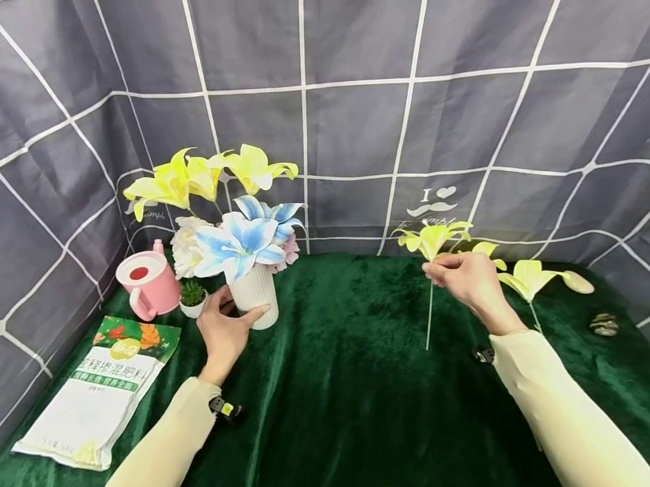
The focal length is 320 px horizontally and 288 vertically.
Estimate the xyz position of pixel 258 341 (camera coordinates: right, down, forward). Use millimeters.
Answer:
(-122, 202, 583)

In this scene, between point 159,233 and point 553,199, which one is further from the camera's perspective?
point 159,233

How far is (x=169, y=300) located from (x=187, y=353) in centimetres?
12.8

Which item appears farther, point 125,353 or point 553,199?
point 553,199

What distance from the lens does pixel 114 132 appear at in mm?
547

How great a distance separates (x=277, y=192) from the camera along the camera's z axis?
0.618 m

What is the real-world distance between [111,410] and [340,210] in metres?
0.534

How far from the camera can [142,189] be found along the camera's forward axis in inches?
15.50

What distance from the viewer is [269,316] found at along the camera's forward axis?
1.922 feet

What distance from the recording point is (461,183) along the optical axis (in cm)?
61.4

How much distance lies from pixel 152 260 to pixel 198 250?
9.64 inches

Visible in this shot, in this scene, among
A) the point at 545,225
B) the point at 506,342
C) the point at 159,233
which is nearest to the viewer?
the point at 506,342

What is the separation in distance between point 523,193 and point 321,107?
37.9cm

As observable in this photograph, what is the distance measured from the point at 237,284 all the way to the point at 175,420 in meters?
0.221

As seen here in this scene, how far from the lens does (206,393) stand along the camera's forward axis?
1.415ft

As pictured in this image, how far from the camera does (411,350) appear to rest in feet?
1.920

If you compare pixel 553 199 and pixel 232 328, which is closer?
pixel 232 328

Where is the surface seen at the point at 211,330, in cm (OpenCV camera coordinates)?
(-17.6, 15.1, 48.2)

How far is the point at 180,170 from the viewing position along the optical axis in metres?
0.391

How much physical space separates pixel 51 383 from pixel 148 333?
179 mm

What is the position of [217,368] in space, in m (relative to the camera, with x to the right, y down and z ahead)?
(-0.158, 0.205, 0.456)

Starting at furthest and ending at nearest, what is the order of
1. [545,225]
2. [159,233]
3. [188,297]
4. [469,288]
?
1. [159,233]
2. [545,225]
3. [188,297]
4. [469,288]

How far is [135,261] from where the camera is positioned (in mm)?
576
